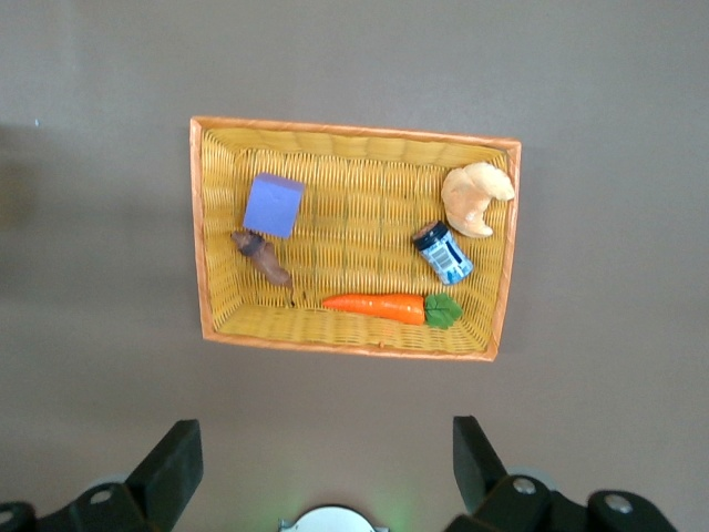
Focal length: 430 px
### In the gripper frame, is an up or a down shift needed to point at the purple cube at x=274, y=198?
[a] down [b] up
[b] up

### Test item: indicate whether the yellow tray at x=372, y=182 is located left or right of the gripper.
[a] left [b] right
[b] right

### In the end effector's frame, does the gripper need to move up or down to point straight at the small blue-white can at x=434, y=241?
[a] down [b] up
[b] up

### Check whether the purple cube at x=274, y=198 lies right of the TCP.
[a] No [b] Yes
[a] No

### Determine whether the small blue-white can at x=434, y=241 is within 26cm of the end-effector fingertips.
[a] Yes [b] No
[b] No

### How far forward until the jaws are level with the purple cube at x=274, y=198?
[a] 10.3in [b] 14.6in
[b] 14.6in

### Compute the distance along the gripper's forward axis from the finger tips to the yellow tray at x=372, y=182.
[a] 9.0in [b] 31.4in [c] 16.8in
[c] 16.8in

